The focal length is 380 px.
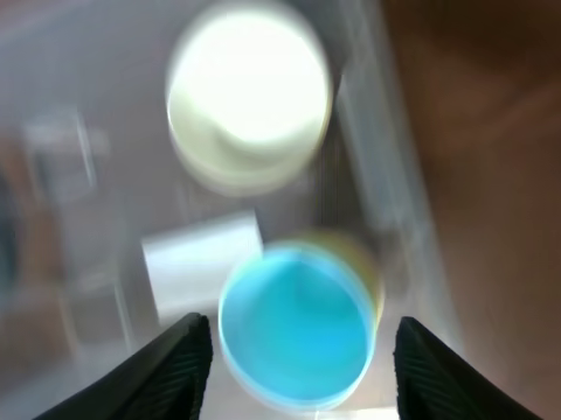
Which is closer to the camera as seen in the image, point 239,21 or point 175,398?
point 175,398

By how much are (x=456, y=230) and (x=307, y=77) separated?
0.161 meters

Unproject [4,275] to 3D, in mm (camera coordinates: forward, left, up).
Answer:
(437, 309, -74)

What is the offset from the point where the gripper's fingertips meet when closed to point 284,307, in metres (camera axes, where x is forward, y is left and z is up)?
(0.149, 0.001, -0.028)

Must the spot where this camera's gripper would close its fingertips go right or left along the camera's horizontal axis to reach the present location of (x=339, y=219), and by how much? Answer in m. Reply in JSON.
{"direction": "right", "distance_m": 0.045}

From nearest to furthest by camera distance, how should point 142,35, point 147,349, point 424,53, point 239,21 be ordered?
point 147,349 → point 239,21 → point 424,53 → point 142,35

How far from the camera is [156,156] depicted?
0.358 m

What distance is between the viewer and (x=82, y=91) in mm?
385

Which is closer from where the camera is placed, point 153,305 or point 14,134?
point 153,305

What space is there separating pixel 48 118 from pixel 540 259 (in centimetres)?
47.1

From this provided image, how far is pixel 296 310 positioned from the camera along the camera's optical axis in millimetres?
249

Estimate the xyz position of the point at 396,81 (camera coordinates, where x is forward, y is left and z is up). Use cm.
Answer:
(29.4, -9.2, 10.2)

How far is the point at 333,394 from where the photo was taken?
0.193 m

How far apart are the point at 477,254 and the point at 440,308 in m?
0.051

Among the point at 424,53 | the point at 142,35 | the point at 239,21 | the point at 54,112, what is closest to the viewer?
the point at 239,21

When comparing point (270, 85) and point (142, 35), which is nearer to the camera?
point (270, 85)

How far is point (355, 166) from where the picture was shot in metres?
0.306

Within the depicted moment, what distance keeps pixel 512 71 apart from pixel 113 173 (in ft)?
1.166

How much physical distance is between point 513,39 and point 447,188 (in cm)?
11.8

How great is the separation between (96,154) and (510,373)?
1.354 feet

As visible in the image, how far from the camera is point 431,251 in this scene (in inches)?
11.50

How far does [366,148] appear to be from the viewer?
0.302 m

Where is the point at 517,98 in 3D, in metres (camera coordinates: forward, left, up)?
(0.268, -0.174, 0.082)

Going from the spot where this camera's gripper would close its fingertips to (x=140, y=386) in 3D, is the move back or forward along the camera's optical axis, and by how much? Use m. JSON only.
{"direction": "back", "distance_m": 0.026}

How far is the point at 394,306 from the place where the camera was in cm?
30.3

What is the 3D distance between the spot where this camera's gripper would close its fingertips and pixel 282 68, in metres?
0.202

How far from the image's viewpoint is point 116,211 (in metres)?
0.380
